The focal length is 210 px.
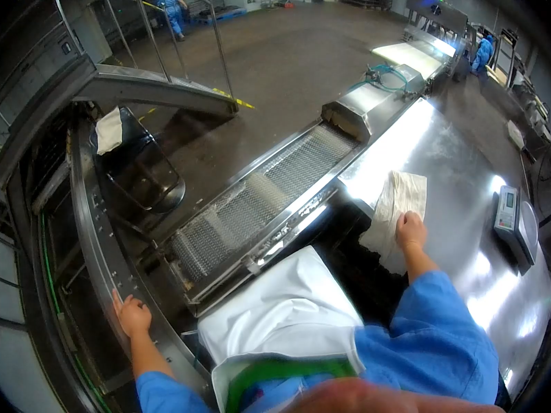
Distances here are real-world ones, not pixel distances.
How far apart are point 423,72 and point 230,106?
1512 mm

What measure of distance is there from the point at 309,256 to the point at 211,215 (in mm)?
335

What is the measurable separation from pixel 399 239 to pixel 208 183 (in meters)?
1.310

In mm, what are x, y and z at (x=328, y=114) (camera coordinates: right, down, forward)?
(188, -322, 680)

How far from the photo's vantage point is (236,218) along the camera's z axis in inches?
22.53

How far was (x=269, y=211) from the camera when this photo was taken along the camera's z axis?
564mm

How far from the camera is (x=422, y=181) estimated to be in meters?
0.533

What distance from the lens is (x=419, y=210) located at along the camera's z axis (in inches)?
20.36

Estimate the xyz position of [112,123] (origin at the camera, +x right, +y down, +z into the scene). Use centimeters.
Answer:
(-94.2, -49.0, 88.5)

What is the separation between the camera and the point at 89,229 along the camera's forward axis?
0.498 meters

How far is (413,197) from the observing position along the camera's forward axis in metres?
0.525

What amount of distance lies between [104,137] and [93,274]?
2.809 feet

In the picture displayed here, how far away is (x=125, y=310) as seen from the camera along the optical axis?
1.261 feet

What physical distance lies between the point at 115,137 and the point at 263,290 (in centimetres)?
114.3

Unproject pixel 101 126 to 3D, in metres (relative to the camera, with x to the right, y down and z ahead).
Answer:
(-0.997, -0.468, 0.843)

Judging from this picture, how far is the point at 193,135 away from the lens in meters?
1.711

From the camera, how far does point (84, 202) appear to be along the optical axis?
546 millimetres

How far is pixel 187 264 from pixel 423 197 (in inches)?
27.79
